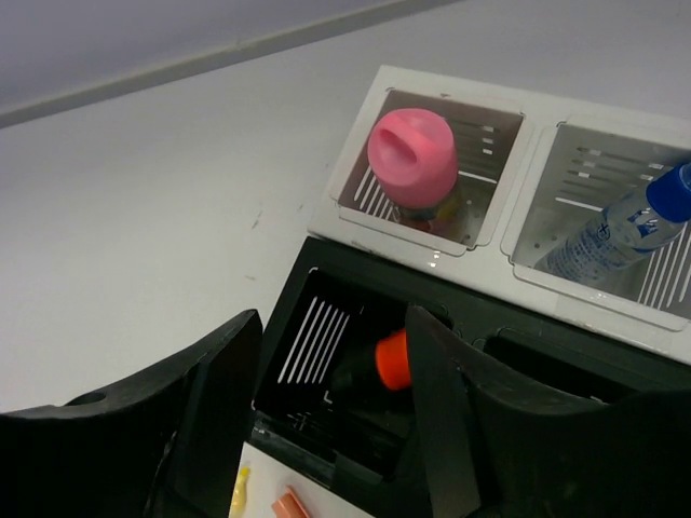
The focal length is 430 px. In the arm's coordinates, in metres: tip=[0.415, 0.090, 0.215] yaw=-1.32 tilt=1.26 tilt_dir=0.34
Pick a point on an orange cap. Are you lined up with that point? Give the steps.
Orange cap: pixel (392, 350)
Spot straight below the gripper: (386, 355)
Error right in the picture ≈ 0.003 m
Error up in the picture ≈ 0.003 m
Picture right, in the arm's axes = (cos(yaw), sin(yaw)) = (cos(-1.32), sin(-1.32)) = (0.248, -0.969)
Picture up, in the arm's axes = (-sin(yaw), cos(yaw)) = (0.969, 0.248)
Move = error right × picture right + error up × picture up = 0.003 × (0.248, -0.969) + 0.003 × (0.969, 0.248) = (0.004, -0.002) m
New position = tip + move = (0.415, 0.090) + (0.004, -0.002) = (0.419, 0.088) m
Distance to move = √(0.004² + (-0.002)²) = 0.004 m
Lined up (within 0.02 m)? 0.004 < 0.02, so yes
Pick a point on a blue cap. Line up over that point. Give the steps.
Blue cap: pixel (667, 194)
Spot straight below the gripper: (386, 355)
Error right in the picture ≈ 0.138 m
Error up in the picture ≈ 0.060 m
Picture right, in the arm's axes = (cos(yaw), sin(yaw)) = (cos(-1.32), sin(-1.32)) = (0.248, -0.969)
Picture up, in the arm's axes = (-sin(yaw), cos(yaw)) = (0.969, 0.248)
Move = error right × picture right + error up × picture up = 0.138 × (0.248, -0.969) + 0.060 × (0.969, 0.248) = (0.092, -0.119) m
New position = tip + move = (0.415, 0.090) + (0.092, -0.119) = (0.507, -0.029) m
Distance to move = √(0.092² + (-0.119)²) = 0.150 m
Already lined up (within 0.02 m)? 0.150 ≥ 0.02, so no
